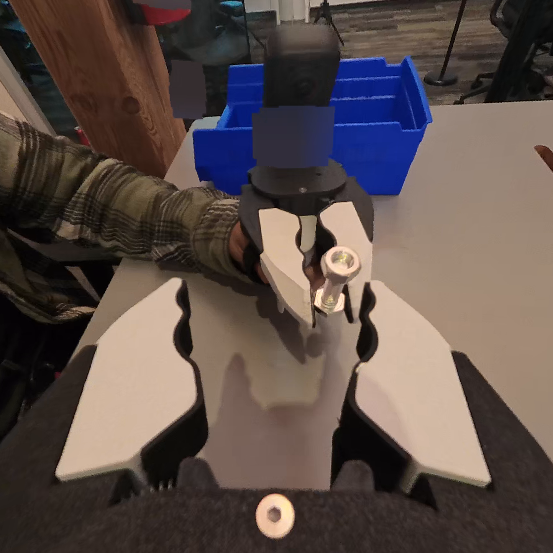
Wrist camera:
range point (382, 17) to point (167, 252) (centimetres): 468
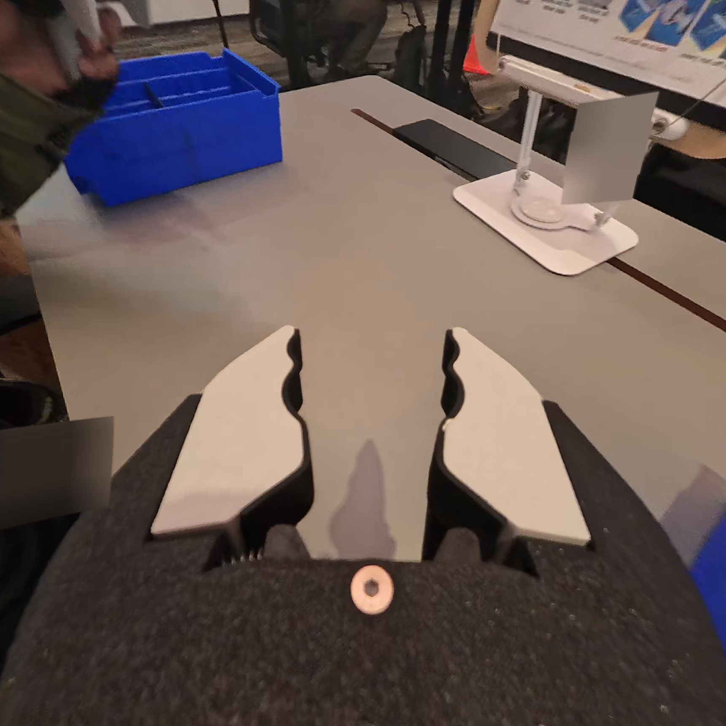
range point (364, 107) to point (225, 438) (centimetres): 82
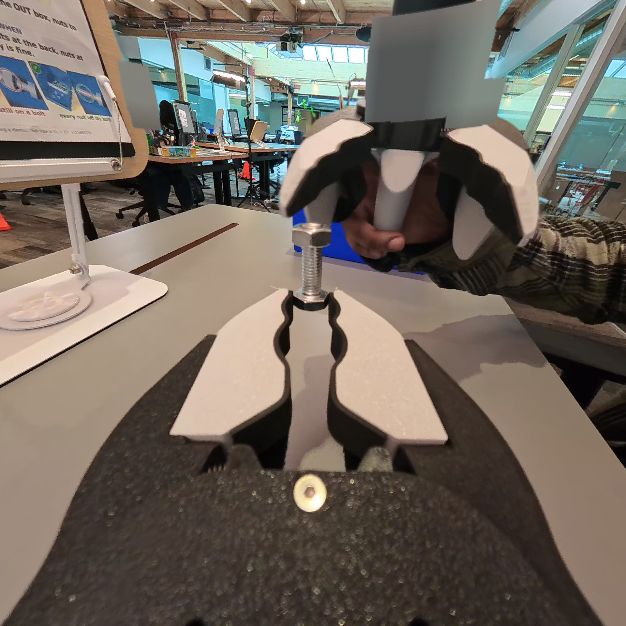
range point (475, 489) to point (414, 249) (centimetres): 22
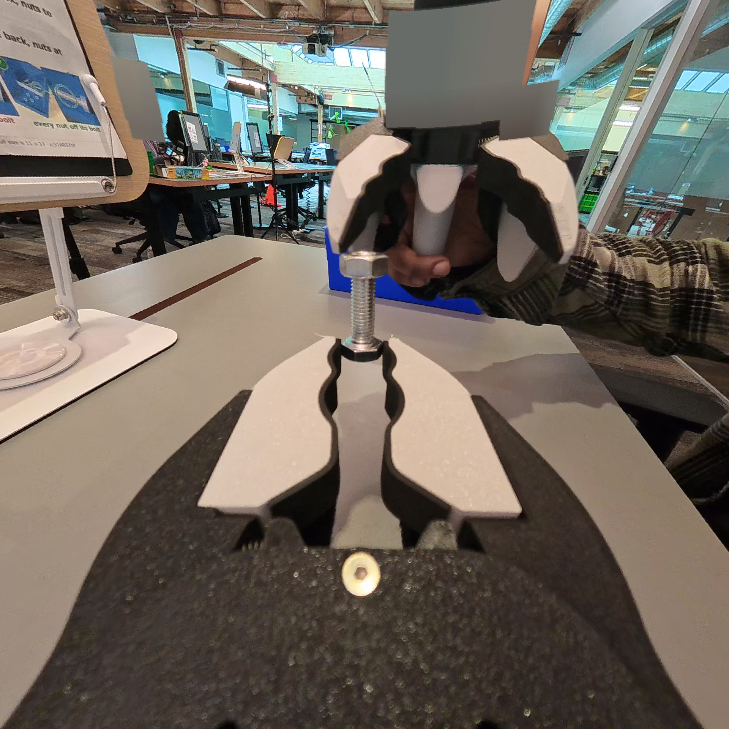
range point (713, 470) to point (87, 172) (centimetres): 69
